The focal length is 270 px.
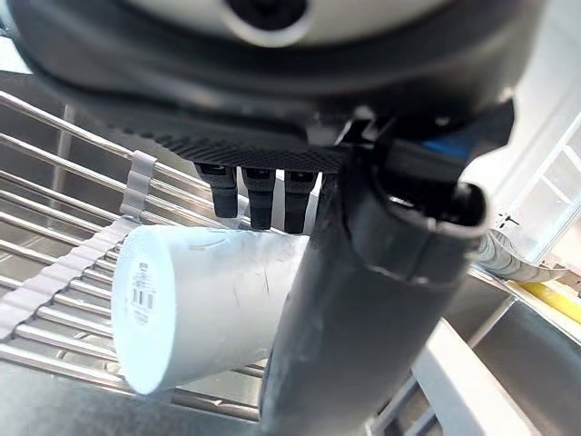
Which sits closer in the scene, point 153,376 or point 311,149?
point 311,149

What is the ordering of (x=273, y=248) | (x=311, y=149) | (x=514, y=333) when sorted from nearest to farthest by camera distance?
1. (x=311, y=149)
2. (x=273, y=248)
3. (x=514, y=333)

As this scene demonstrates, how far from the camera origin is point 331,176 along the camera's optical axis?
0.088 metres

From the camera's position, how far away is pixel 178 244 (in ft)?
0.338

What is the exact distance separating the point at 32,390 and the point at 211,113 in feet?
0.394

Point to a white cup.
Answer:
(201,301)

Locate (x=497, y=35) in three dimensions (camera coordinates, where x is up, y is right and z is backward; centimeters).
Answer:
(2.8, 2.9, -4.0)

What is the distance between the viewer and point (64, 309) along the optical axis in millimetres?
159

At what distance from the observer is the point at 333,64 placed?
0.043m

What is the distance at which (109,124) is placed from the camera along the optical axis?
56 millimetres

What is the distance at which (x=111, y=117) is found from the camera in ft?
0.173

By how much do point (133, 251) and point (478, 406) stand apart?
189mm

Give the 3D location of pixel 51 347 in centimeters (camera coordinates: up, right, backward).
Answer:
(-5.7, -12.1, -13.1)

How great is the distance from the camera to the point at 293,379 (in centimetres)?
7.2

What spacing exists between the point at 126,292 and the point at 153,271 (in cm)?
2.5

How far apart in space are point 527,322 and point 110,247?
1.931ft

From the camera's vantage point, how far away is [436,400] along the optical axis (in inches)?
5.79

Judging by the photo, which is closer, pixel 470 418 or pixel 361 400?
pixel 361 400
